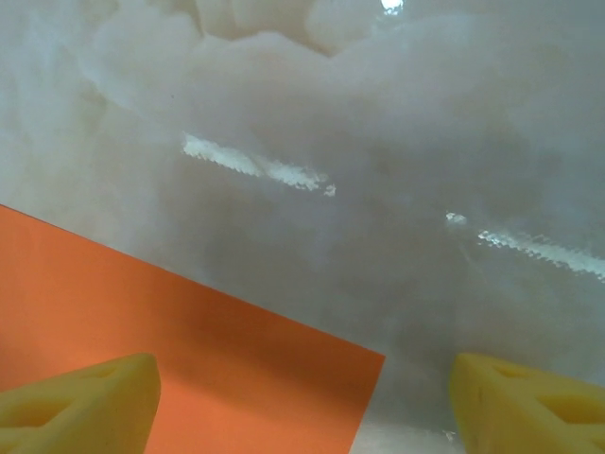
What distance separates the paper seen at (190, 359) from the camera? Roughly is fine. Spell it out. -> eleven centimetres
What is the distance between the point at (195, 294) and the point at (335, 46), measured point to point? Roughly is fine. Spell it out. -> eight centimetres
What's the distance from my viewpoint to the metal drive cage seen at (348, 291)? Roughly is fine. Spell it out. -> metal drive cage not found
